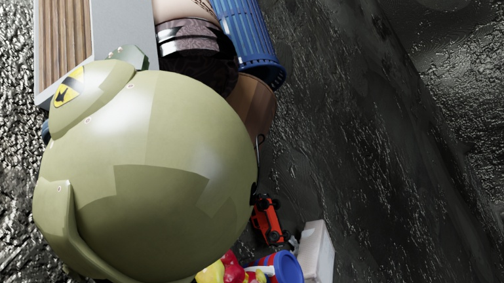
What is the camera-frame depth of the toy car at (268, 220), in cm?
106.1
